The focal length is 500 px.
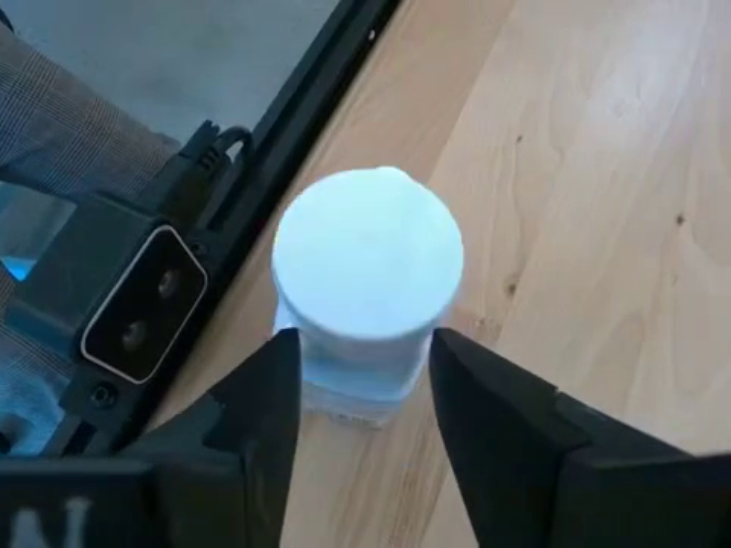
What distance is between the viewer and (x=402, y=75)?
9.12 inches

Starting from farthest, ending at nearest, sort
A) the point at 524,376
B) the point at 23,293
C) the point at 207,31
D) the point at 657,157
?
1. the point at 207,31
2. the point at 657,157
3. the point at 23,293
4. the point at 524,376

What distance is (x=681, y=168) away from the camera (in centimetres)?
21.5

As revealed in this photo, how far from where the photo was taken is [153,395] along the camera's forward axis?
0.170m

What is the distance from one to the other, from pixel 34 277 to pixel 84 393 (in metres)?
0.054

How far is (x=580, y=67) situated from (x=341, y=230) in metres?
0.185

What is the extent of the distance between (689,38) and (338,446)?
244mm

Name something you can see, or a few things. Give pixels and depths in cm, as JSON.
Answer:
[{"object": "white bottle", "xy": [367, 289], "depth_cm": 10.2}]

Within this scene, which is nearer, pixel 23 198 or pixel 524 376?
pixel 524 376

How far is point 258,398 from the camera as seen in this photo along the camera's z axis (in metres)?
0.073

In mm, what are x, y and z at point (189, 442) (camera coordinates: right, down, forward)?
(-22, 21, 60)

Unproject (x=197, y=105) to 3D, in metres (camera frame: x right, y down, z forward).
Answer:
(-0.353, -0.352, 1.012)

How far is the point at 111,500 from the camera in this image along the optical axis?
34mm

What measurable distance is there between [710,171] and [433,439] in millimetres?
160

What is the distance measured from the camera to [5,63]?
42.4 cm

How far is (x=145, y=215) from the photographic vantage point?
0.137 meters

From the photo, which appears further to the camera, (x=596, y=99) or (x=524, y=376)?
(x=596, y=99)

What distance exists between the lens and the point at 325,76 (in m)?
0.230
